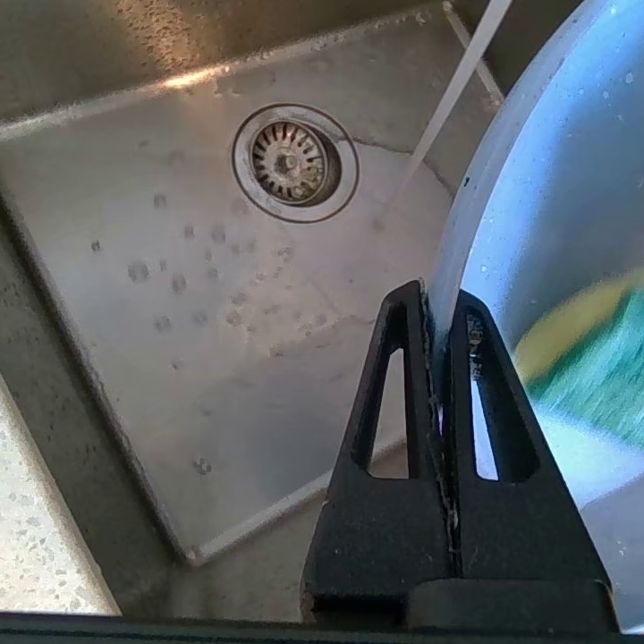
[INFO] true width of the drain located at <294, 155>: 114 millimetres.
